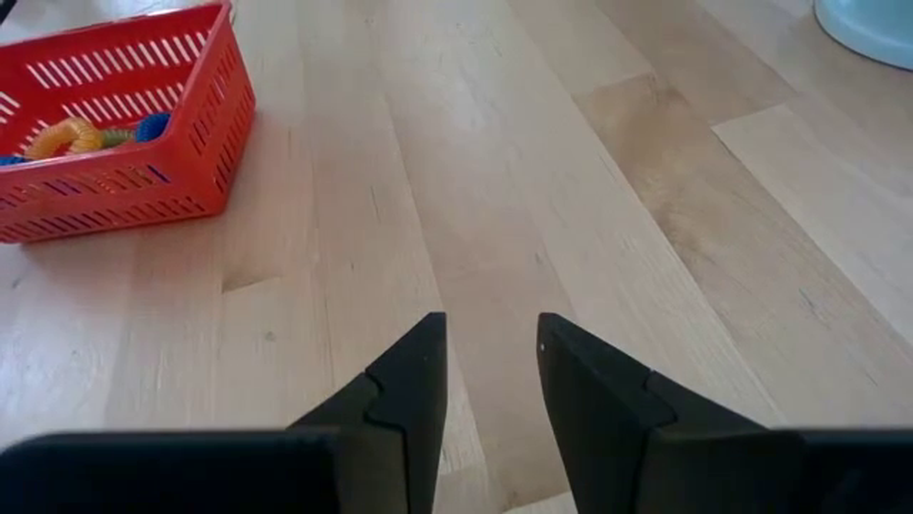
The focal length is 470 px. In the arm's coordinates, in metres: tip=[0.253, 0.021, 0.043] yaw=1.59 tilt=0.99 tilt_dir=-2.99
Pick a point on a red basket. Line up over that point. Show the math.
Red basket: pixel (116, 72)
Where the gripper would land: (520, 410)
Offset right in the image ~ -0.212 m
Offset up in the image ~ 0.190 m
Image right, in the arm's axes = (cos(yaw), sin(yaw)) = (cos(1.59), sin(1.59)) = (-0.019, 1.000)
Image up, in the arm's axes = (-sin(yaw), cos(yaw)) = (-1.000, -0.019)
Move = offset right * image right + offset up * image up = -0.212 * (-0.019, 1.000) + 0.190 * (-1.000, -0.019) = (-0.186, -0.216) m
New position = tip + move = (0.253, 0.021) + (-0.186, -0.216) = (0.067, -0.195) m
Distance to move = sqrt((-0.186)**2 + (-0.216)**2) = 0.285 m
Lined up before the move (within 0.02 m)? 0.285 >= 0.02, so no
